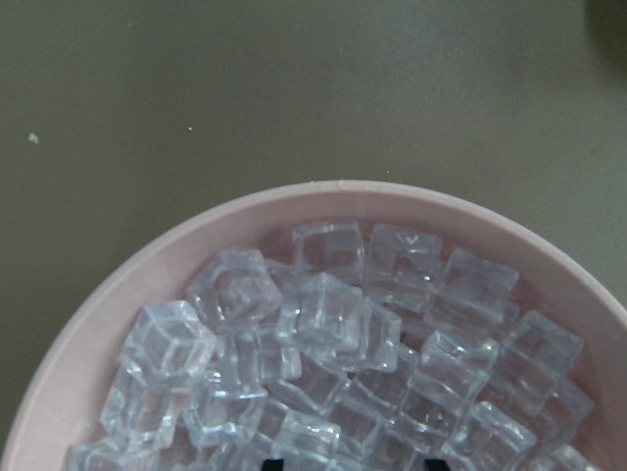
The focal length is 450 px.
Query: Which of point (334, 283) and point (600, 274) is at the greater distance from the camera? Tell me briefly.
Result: Of point (334, 283) and point (600, 274), the more remote from the camera is point (600, 274).
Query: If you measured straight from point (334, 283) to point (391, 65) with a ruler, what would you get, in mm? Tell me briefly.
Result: The estimated distance from point (391, 65) to point (334, 283) is 141 mm.
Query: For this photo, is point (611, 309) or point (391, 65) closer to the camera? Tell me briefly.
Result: The nearer to the camera, of point (611, 309) and point (391, 65), is point (611, 309).
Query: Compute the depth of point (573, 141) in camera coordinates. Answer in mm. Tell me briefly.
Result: The range from the camera to point (573, 141) is 234 mm.
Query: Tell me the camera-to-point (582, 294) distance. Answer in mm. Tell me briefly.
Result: In camera coordinates, point (582, 294) has a depth of 133 mm.
